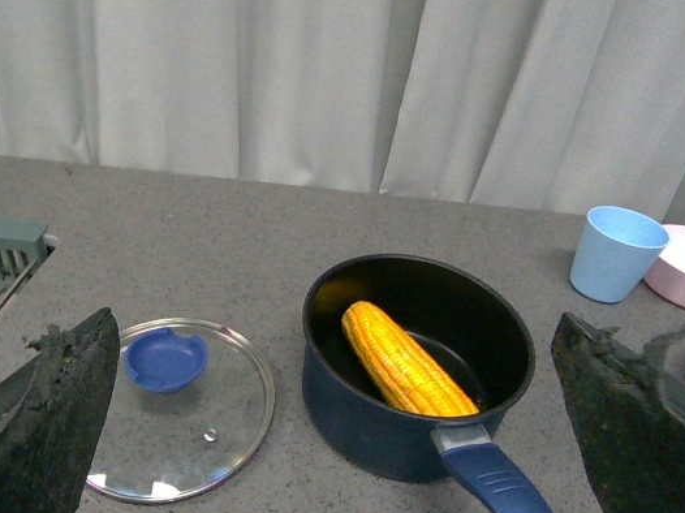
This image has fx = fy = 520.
> If a zoomed-in crop is centered on the corn and I want it on the cup instead, which way do I slide the crop, left or right?
right
> Does the cup appear somewhere other than right of the photo's centre?
no
> On which side should I place a label so it sits over the pot at [464, 323], right or left?
right
